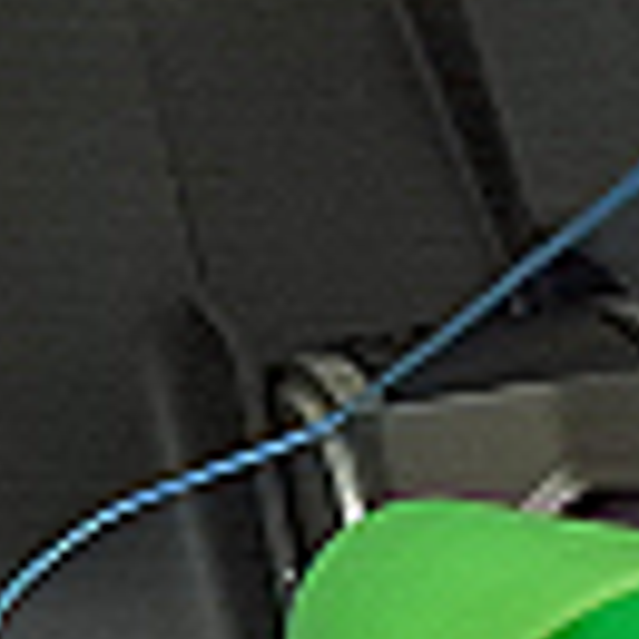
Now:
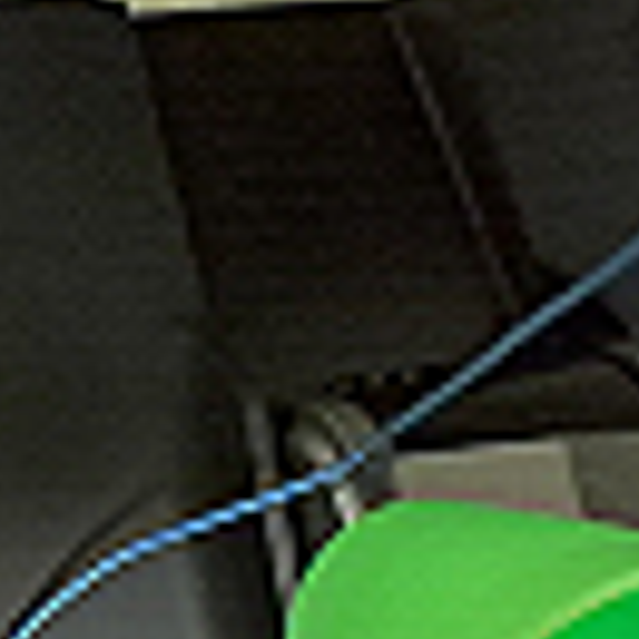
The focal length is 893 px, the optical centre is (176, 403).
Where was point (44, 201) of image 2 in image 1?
[33, 155]
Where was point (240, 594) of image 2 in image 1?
[234, 546]
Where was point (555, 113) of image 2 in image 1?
[548, 69]
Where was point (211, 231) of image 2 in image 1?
[202, 187]
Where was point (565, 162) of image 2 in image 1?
[558, 118]
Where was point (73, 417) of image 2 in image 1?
[64, 371]
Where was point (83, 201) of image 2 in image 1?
[73, 155]
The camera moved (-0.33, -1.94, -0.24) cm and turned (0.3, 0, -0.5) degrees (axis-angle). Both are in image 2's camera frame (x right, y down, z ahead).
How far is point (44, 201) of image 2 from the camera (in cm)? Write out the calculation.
Same point in image 1: (33, 155)
Lens distortion: small
Without the rotation = (33, 155) rotated by (-0.3, 0, 0.5) degrees = (35, 159)
Disparity in y = 159 - 201 = -42 px
Pixels from centre = 159 - 403 = -244 px
Depth = (focal length * move down - pixels from centre * move ahead) / disparity = (893 * (-1.94) - (-244) * (-0.24)) / (-42) = (-1732.42 - 58.56) / (-42) = -1790.98 / (-42) = 42.6 cm
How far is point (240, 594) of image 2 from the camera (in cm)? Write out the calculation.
Same point in image 1: (234, 546)
Lens distortion: small
Without the rotation = (234, 546) rotated by (-0.3, 0, 0.5) degrees = (233, 551)
Disparity in y = 551 - 594 = -43 px
Pixels from centre = 551 - 403 = 148 px
Depth = (focal length * move down - pixels from centre * move ahead) / disparity = (893 * (-1.94) - 148 * (-0.24)) / (-43) = (-1732.42 - (-35.52)) / (-43) = -1696.9 / (-43) = 39.5 cm
